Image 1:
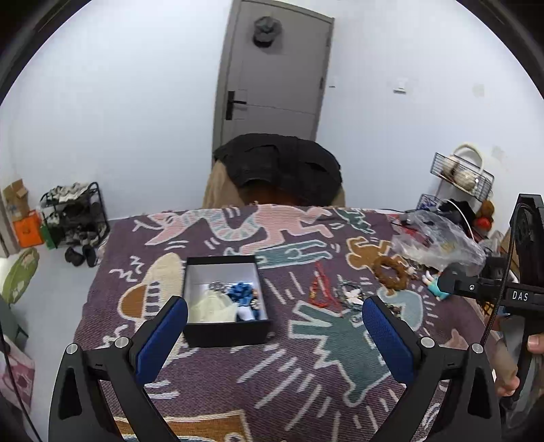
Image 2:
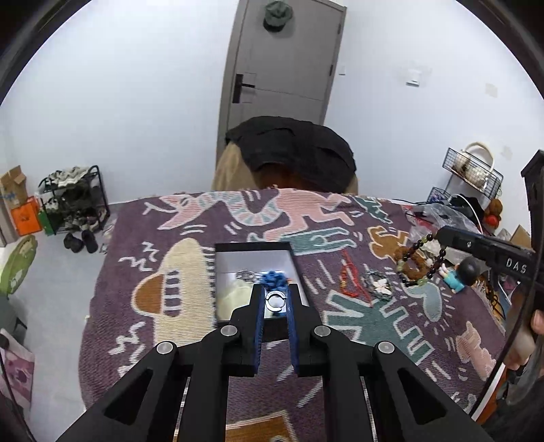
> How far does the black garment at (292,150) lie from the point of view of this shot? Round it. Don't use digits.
sixty-seven centimetres
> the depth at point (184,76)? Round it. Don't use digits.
one hundred five centimetres
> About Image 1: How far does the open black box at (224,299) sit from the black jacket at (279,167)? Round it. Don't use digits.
fifty-six centimetres
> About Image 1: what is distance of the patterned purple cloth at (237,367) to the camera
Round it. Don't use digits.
twenty-two centimetres
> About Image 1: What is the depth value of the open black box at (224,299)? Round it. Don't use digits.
twenty-seven centimetres
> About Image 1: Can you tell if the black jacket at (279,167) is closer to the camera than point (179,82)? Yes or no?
yes
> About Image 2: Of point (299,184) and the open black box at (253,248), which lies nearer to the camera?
the open black box at (253,248)
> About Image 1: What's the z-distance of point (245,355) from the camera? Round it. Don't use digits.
twenty-three centimetres
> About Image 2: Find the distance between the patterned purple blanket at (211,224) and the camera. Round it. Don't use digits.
thirty-nine centimetres
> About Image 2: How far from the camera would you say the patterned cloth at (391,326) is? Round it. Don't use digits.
twenty-six centimetres
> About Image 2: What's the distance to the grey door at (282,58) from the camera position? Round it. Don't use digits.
one hundred sixteen centimetres
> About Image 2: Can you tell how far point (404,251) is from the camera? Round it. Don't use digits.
forty centimetres
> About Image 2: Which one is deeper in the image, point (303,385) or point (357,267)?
point (357,267)
